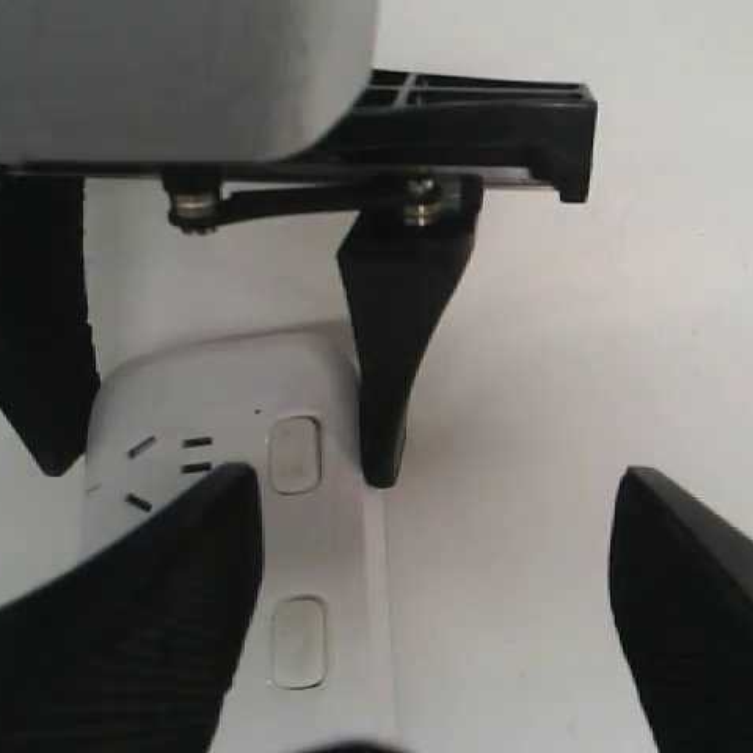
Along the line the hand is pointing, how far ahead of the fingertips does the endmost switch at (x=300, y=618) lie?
44 mm.
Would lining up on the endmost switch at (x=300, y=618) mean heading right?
No.
